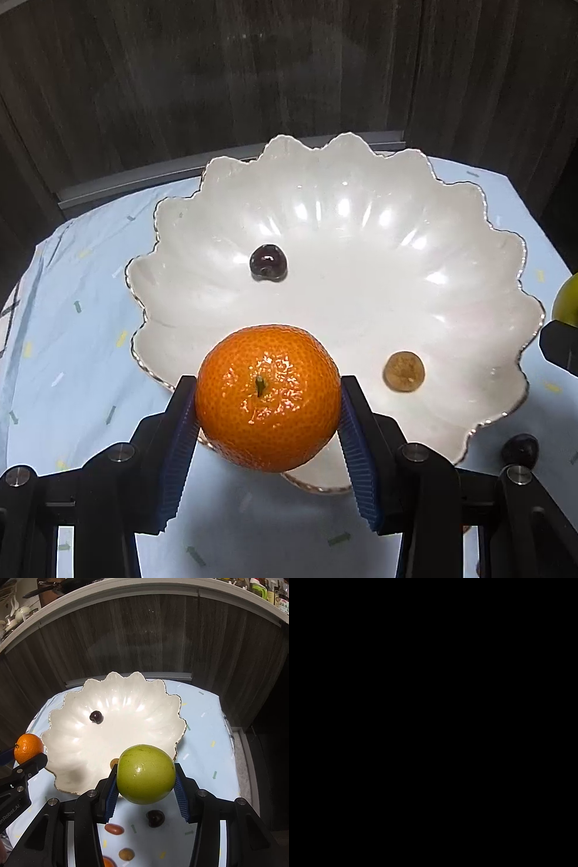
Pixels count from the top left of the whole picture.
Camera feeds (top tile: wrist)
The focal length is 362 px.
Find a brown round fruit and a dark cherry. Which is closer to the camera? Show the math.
Brown round fruit: pixel (403, 372), depth: about 22.0 cm
Dark cherry: pixel (267, 263), depth: about 28.3 cm
Compare the depths: 22.0 < 28.3
Closer to the camera: brown round fruit
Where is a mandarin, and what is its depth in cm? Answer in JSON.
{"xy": [267, 396], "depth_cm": 9.4}
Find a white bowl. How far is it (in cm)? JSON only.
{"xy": [470, 223], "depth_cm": 26.3}
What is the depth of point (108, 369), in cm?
26.3
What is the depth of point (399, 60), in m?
0.417
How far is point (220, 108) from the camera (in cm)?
45.6
